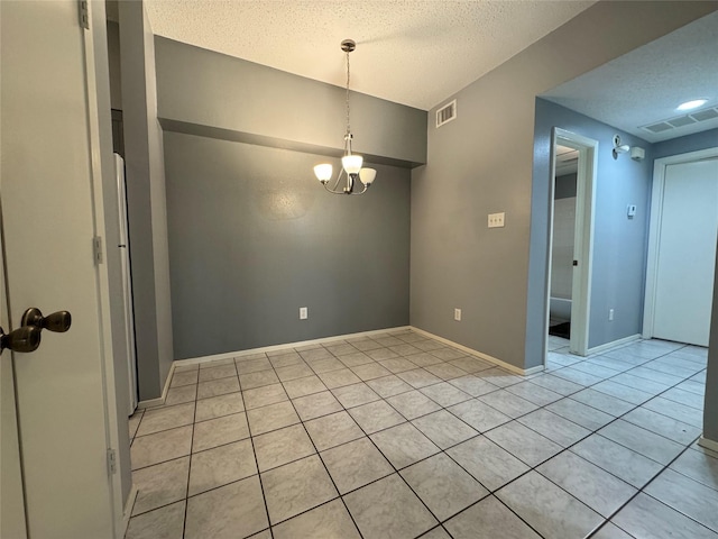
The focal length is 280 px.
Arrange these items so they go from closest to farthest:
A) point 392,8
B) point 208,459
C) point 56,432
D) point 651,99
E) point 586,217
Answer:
point 56,432
point 208,459
point 392,8
point 651,99
point 586,217

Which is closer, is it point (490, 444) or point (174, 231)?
point (490, 444)

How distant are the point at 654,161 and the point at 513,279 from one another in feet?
9.18

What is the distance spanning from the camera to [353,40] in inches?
91.4

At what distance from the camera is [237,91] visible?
2.59m

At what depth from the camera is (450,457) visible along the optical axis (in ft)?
5.12

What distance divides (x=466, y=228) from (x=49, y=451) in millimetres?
3206

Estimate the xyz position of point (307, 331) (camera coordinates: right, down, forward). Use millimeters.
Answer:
(-618, 754, 3369)

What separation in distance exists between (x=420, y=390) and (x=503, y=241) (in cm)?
158

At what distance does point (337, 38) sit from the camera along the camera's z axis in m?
2.30

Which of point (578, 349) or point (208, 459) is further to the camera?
point (578, 349)

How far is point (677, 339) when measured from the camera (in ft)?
11.3

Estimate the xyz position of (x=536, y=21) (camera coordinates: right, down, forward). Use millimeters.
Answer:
(1347, -1875, 2109)

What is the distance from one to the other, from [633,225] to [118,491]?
5005 mm

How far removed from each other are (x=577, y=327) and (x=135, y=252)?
4.19 meters

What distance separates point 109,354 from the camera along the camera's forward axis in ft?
3.33

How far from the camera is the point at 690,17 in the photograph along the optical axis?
1.58 metres

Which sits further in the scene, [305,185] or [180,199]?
[305,185]

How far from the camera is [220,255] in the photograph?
289 centimetres

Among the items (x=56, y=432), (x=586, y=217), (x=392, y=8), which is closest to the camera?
(x=56, y=432)

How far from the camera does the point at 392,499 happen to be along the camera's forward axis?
130 centimetres

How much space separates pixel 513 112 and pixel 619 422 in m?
2.57

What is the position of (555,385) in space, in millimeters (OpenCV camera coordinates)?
(1684, 993, 2381)
